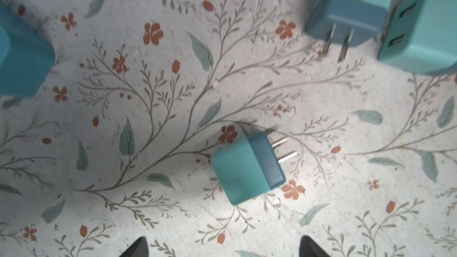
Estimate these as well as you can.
Prompt: If the image centre were the origin and the x-axis pointed left, would the small blue socket block at (x=429, y=41)'s x value be negative or positive?
Response: negative

Prompt: If y counts upward from the bottom of the image, does min(y of the round blue socket block at (x=246, y=166), y of the small blue socket block at (x=429, y=41)) equal the y of the round blue socket block at (x=246, y=166)?
Response: yes

Prompt: Suppose a sheet of paper hides the photo's right half. Would most of the small blue socket block at (x=429, y=41) be hidden?
Response: yes

Prompt: If a horizontal line swept down the image from its top edge, which would it touch first, the round blue socket block at (x=246, y=166) or the small blue socket block at (x=429, y=41)?
Response: the small blue socket block

